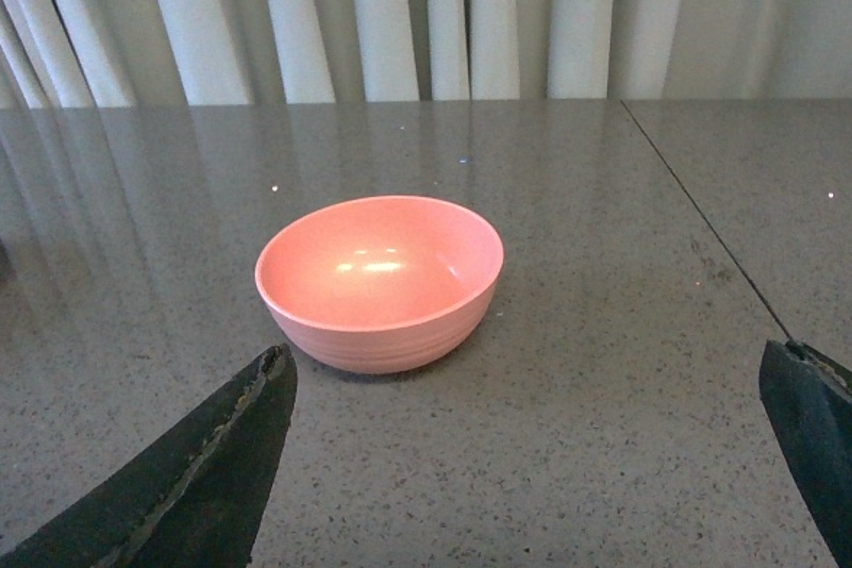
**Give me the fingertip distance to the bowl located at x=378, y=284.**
29.2 cm

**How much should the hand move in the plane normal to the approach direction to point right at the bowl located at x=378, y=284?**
6.6 cm left; 15.6 cm down

